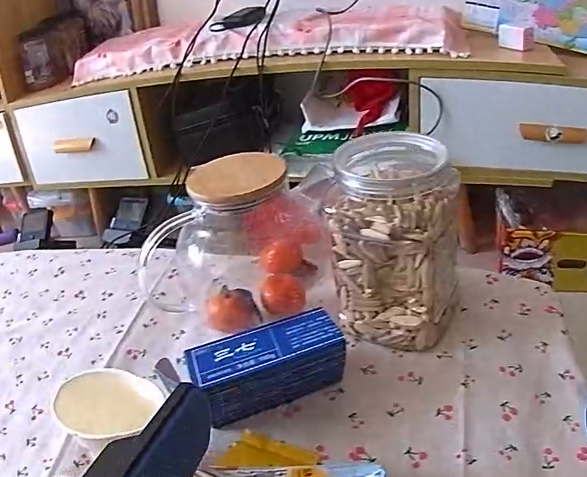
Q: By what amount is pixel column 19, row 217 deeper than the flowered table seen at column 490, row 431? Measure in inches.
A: 39.4
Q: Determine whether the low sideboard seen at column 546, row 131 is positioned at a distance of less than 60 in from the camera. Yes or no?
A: Yes.
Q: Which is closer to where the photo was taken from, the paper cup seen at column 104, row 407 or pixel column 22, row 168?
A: paper cup seen at column 104, row 407
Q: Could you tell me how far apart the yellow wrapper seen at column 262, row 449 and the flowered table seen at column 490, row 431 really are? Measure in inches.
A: 6.2
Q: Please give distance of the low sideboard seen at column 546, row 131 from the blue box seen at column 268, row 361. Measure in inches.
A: 27.1
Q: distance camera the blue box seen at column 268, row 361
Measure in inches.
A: 12.8
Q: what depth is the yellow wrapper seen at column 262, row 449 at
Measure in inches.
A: 12.8
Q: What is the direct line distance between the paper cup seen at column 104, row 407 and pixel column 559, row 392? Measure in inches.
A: 12.8
